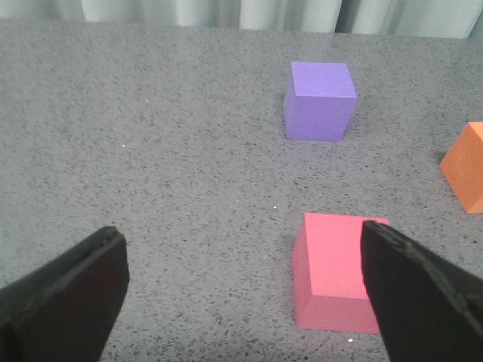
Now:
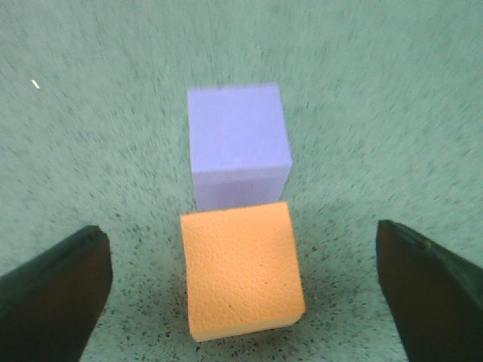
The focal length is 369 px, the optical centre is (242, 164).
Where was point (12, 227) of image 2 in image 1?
[171, 134]
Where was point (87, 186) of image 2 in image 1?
[216, 120]
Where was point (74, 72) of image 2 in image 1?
[205, 64]
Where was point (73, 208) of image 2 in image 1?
[208, 130]
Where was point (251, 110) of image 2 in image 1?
[330, 72]
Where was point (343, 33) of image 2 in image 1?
[383, 60]
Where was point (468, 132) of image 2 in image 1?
[471, 119]
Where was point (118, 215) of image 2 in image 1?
[236, 136]
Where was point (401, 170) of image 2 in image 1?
[424, 133]
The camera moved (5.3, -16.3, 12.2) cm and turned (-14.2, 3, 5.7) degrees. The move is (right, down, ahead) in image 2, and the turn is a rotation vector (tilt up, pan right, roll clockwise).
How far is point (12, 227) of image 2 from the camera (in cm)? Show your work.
Same point in image 1: (171, 134)
Lens distortion: small
Corrected for the turn = (171, 134) rotated by (14.2, -3, -5.7) degrees = (139, 46)
Disparity in y = 46 - 227 = -181 px
Pixels from centre = 46 - 164 = -118 px
Depth = (focal length × move down - pixels from centre × move ahead) / disparity = (369 × (-16.3) - (-118) × 12.2) / (-181) = (-6014.7 - (-1439.6)) / (-181) = -4575.1 / (-181) = 25.3 cm
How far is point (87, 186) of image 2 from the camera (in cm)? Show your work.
Same point in image 1: (216, 120)
Lens distortion: small
Corrected for the turn = (216, 120) rotated by (14.2, -3, -5.7) degrees = (185, 26)
Disparity in y = 26 - 186 = -160 px
Pixels from centre = 26 - 164 = -138 px
Depth = (focal length × move down - pixels from centre × move ahead) / disparity = (369 × (-16.3) - (-138) × 12.2) / (-160) = (-6014.7 - (-1683.6)) / (-160) = -4331.1 / (-160) = 27.1 cm
